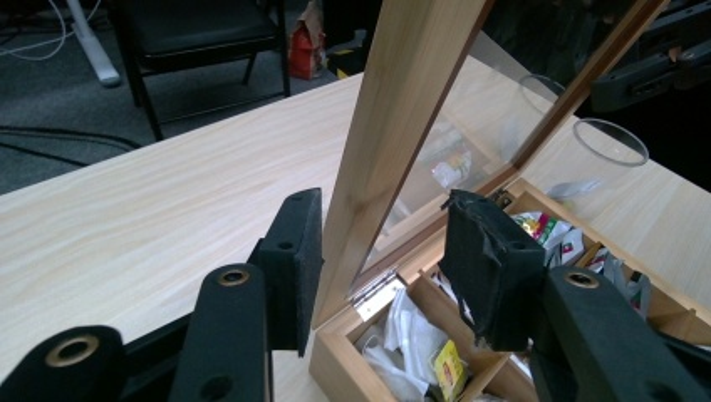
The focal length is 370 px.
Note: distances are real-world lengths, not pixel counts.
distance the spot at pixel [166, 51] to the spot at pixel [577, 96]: 95.8 centimeters
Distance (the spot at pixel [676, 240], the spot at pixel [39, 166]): 151.5 centimeters
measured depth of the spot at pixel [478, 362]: 22.4 centimeters
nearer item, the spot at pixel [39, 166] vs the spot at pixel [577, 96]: the spot at pixel [577, 96]
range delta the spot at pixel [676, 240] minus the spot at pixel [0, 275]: 13.1 centimeters
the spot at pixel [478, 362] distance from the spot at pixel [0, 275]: 34.9 centimeters
